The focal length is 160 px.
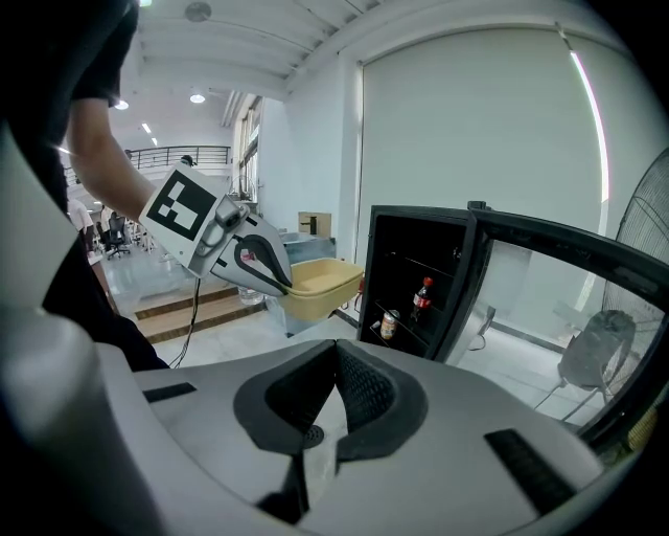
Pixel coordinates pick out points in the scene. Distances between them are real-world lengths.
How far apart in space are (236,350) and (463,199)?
206.5 centimetres

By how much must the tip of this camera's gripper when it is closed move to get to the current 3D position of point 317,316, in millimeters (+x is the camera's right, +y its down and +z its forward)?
(-21, 28, 134)

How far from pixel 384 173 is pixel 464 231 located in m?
1.130

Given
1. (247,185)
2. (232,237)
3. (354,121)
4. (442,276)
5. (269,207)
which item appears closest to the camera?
(232,237)

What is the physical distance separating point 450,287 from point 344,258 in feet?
3.826

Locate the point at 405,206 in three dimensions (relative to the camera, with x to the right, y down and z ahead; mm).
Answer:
(209, -175, 438)

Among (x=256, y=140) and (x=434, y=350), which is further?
(x=256, y=140)

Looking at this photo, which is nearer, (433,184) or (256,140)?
(433,184)

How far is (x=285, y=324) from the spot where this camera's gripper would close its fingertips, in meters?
1.322

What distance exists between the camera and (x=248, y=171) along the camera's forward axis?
13.767 feet

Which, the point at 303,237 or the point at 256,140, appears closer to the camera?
the point at 303,237

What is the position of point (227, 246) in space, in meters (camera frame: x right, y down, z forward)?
(-0.130, -0.022, 0.169)

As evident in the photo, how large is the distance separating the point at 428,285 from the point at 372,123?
152.5cm

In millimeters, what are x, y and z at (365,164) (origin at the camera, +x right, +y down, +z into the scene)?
(280, -935, 1324)

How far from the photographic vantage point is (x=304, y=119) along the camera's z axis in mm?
1483

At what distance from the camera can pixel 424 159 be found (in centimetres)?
94.1

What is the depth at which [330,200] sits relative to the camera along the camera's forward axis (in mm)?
1418

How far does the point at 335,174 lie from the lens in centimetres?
132.1

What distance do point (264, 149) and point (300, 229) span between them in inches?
81.72

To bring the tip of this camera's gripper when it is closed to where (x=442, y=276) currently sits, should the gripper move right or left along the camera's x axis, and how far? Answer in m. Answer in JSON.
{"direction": "right", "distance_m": 0.343}

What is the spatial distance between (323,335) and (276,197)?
6.863ft

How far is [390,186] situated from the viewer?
120.4cm

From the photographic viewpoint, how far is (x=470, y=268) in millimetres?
229

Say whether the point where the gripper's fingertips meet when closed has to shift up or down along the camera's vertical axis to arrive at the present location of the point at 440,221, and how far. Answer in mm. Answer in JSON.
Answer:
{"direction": "up", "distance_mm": 160}

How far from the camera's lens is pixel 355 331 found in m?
1.433

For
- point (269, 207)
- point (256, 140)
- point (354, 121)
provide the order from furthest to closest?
point (256, 140)
point (269, 207)
point (354, 121)

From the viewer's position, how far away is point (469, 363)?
71.0 centimetres
